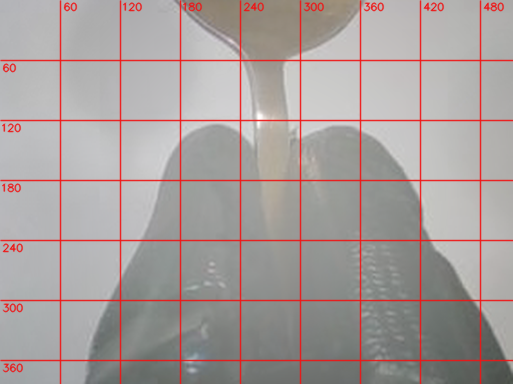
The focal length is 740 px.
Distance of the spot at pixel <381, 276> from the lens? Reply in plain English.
Estimated at 7.0 centimetres.
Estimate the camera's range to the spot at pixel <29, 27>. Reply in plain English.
Depth: 22.4 centimetres.
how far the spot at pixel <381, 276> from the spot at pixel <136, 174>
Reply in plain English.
About 15.4 centimetres, straight-line.
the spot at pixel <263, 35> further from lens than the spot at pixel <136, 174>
Nope.
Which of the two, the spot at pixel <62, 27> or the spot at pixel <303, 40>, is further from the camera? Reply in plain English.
It's the spot at pixel <62, 27>.
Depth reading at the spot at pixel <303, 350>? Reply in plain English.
Looks like 7.3 centimetres.
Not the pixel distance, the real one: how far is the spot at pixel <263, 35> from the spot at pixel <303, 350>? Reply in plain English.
Looks like 6.1 centimetres.
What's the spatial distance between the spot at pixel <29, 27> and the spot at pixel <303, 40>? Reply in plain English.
That's roughly 13.3 centimetres.
